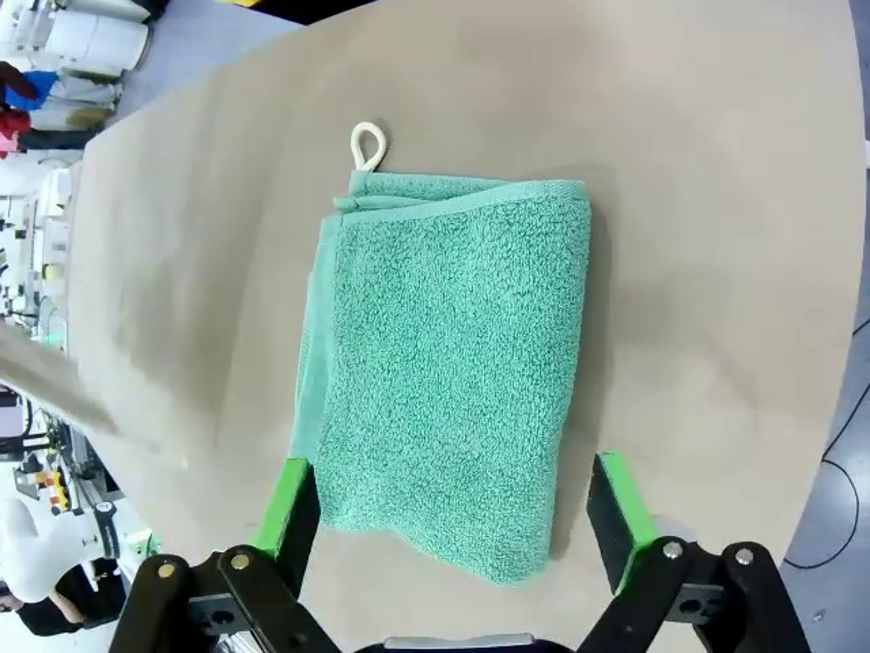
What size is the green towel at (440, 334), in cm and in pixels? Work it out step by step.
Physical size: about 19.3 cm
Edges: (415, 546), (459, 178)
Size in the image = sqrt((459 - 415)^2 + (546 - 178)^2) = 371 px
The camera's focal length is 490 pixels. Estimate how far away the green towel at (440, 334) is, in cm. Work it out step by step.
Distance = focal length * physical size / size in the image = 490 * 19.3 / 371 = 25.5 cm
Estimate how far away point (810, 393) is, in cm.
16.1
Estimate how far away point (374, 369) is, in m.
0.265
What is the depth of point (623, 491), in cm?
11.2
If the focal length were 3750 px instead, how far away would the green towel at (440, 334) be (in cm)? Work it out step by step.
Distance = focal length * physical size / size in the image = 3750 * 19.3 / 371 = 195.1 cm
